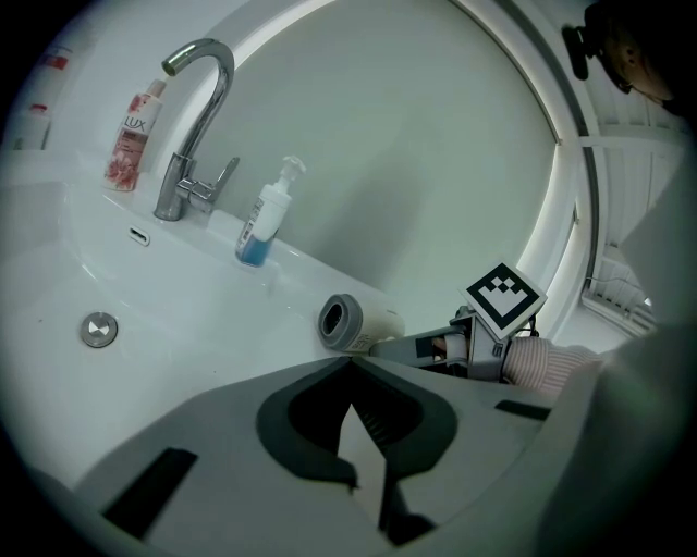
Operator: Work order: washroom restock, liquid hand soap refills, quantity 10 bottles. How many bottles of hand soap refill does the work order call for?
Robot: The work order calls for 10 bottles.
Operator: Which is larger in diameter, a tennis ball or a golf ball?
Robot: A tennis ball
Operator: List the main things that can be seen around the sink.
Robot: Faucet, bottles, drain, mirror, cream and grey cylindrical object, gripper
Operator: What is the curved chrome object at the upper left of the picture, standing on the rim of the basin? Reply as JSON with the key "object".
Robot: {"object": "faucet"}
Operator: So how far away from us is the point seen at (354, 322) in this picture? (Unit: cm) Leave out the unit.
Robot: 18.2
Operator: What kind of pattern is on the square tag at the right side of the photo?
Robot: It has a black and white pattern of blocky squares, like a printed marker code.
